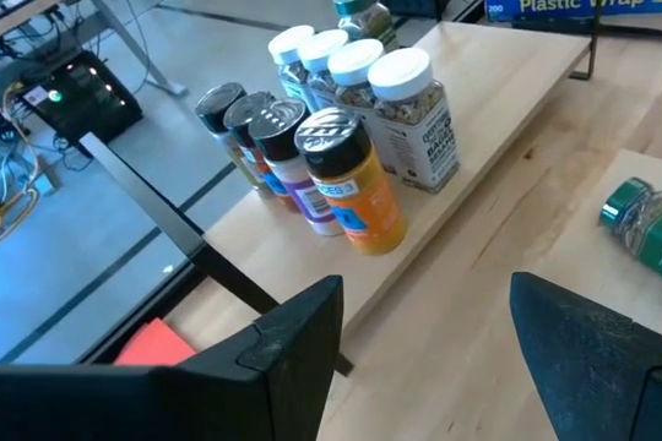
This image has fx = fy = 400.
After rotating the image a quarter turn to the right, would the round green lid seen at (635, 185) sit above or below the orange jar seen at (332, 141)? below
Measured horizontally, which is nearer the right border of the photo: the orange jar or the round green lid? the round green lid
